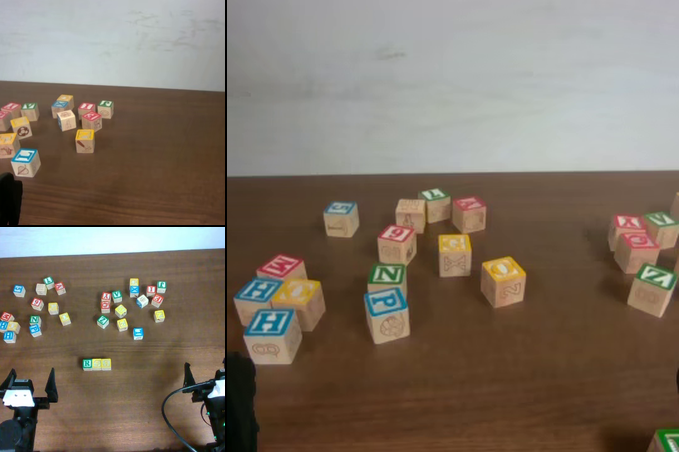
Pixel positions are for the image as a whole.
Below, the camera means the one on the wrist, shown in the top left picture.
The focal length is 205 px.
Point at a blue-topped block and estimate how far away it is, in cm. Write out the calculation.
Pixel: (24, 159)
Edge pixels: (11, 163), (40, 163)
Apparent size = 40 − 11 = 29 px
Actual size ≈ 4.3 cm
Distance = focal length × actual size ÷ apparent size = 205 × 4.3 ÷ 29 = 30.4 cm
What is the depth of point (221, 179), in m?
0.32
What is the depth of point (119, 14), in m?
0.54
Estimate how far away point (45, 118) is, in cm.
46.8
